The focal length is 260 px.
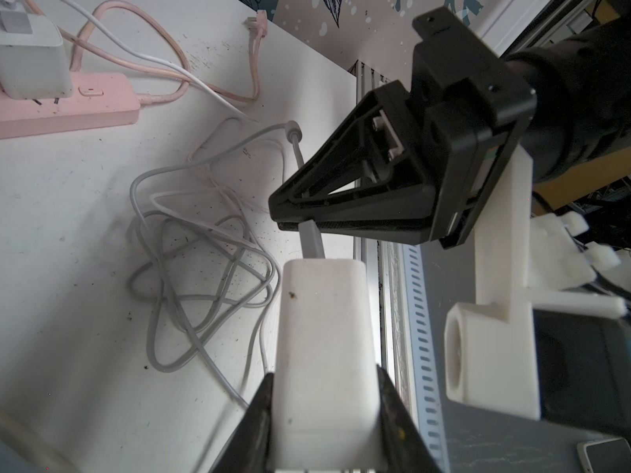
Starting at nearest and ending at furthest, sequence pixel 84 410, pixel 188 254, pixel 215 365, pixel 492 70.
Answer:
pixel 492 70 → pixel 84 410 → pixel 215 365 → pixel 188 254

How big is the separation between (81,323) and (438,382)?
386 mm

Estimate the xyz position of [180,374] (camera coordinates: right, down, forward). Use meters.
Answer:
(-0.114, 0.109, 0.229)

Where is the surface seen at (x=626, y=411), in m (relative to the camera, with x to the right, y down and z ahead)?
(0.081, 0.043, 0.069)

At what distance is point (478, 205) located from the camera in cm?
12.0

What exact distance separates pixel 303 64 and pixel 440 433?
2.000 ft

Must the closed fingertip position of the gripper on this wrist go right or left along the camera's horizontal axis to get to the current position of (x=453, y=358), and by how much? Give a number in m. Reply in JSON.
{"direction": "right", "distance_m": 0.051}

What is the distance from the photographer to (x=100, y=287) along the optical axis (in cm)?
22.9

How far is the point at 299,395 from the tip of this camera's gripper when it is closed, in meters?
0.03

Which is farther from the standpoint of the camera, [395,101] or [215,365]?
[215,365]

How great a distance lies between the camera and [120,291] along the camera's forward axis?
0.23m

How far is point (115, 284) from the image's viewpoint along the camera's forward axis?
235mm

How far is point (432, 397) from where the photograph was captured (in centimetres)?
33.3

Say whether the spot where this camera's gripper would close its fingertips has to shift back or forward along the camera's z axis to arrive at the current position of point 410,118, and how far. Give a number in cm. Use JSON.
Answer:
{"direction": "forward", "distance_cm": 2.2}

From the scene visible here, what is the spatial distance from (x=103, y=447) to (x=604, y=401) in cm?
27.5

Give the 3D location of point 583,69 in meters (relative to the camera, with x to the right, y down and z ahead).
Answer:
(0.109, -0.064, 0.105)

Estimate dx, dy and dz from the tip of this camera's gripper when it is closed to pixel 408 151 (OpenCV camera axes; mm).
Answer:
(38, -82, 15)

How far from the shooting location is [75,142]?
0.27m

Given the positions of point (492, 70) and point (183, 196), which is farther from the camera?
point (183, 196)

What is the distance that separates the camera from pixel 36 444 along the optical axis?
0.583 feet

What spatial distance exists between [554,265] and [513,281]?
2.1 cm

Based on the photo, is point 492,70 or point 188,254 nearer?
point 492,70

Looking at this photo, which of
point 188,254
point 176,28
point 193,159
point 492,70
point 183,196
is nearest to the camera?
point 492,70

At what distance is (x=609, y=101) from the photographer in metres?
0.10

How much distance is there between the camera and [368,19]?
0.59 meters

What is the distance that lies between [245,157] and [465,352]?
13.30 inches

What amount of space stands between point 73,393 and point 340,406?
0.753 ft
